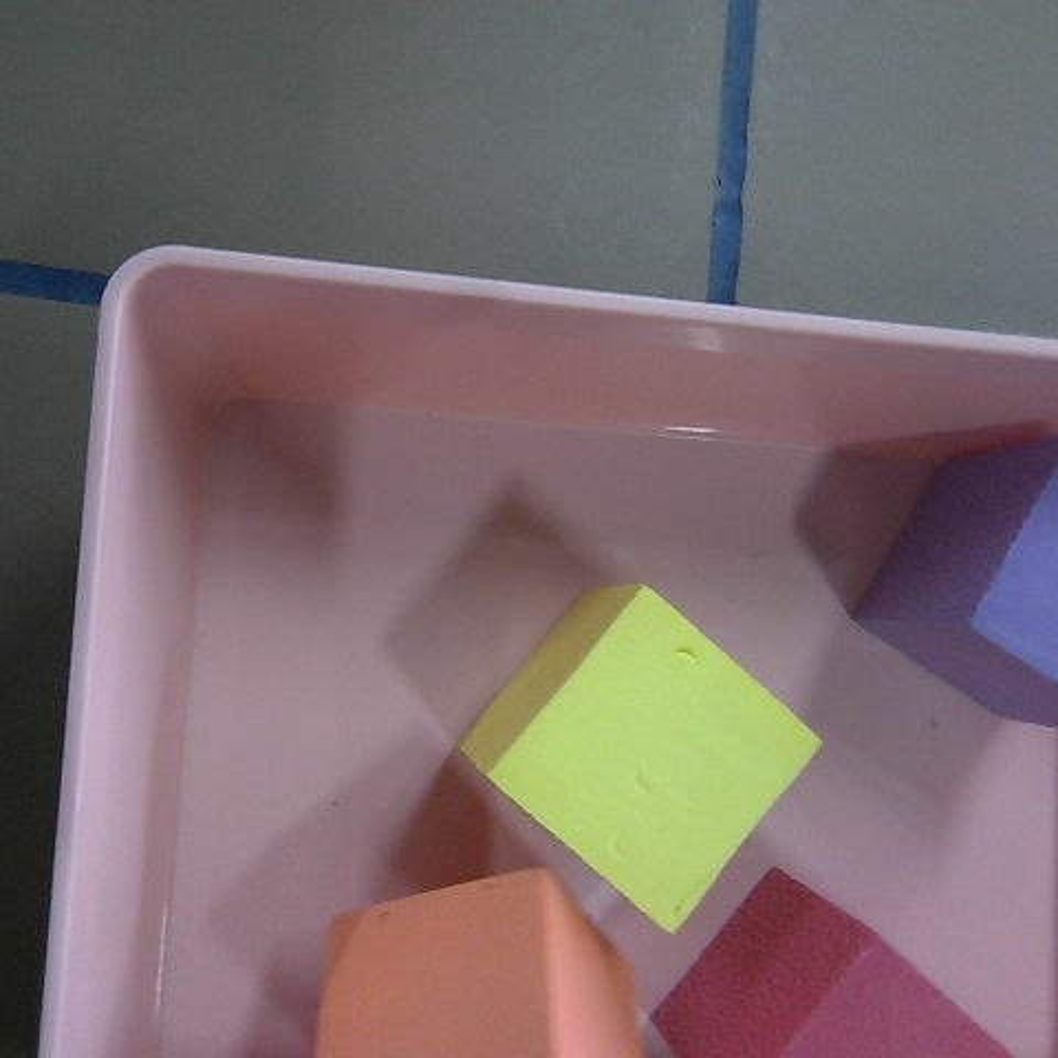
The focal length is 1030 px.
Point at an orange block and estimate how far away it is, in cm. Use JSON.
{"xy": [479, 970], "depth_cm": 22.8}
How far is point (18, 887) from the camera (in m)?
0.298
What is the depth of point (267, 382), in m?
0.296
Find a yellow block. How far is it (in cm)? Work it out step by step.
Position in the image: (644, 750)
Endpoints: (537, 655), (749, 838)
Size in pixels = √((749 − 537)² + (838 − 655)²) = 280 px
Real size ≈ 7.4 cm
Depth = focal length × real size ÷ size in pixels = 1030 × 7.4 ÷ 280 = 27.2 cm
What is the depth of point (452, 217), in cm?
32.4
